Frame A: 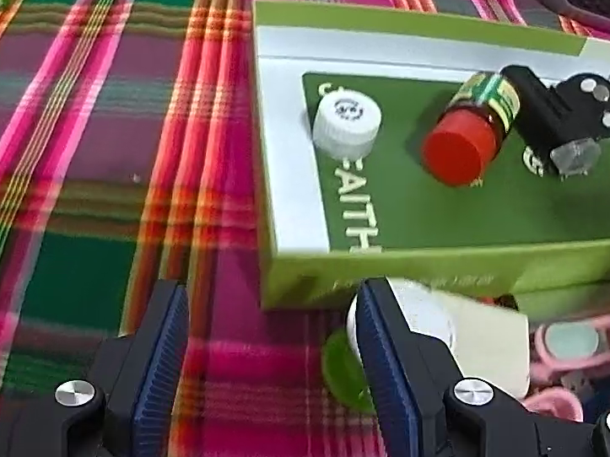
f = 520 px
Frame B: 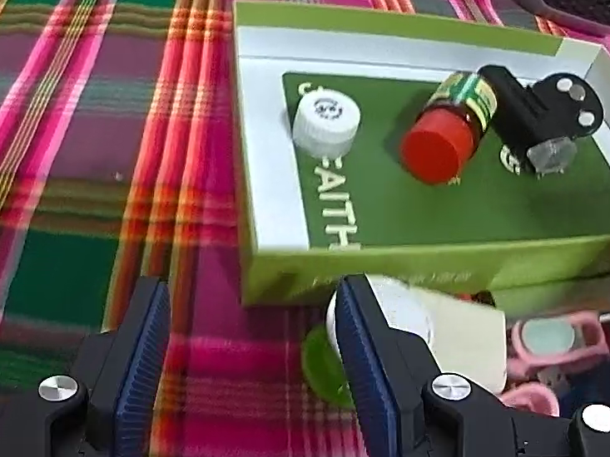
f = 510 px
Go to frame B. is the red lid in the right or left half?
right
